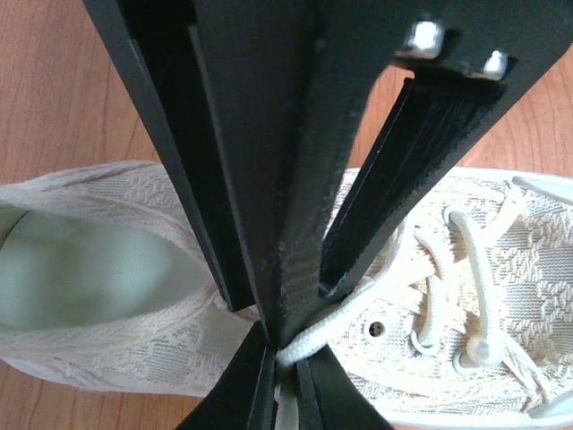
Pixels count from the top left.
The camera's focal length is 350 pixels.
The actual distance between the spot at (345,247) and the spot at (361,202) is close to 1.0cm.
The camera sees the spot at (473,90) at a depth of 5.9cm.
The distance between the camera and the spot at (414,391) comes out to 10.6cm.
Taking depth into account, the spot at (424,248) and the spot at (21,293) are 13.2cm apart.
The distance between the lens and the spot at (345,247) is 7.6cm.
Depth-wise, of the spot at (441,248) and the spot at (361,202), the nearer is the spot at (361,202).
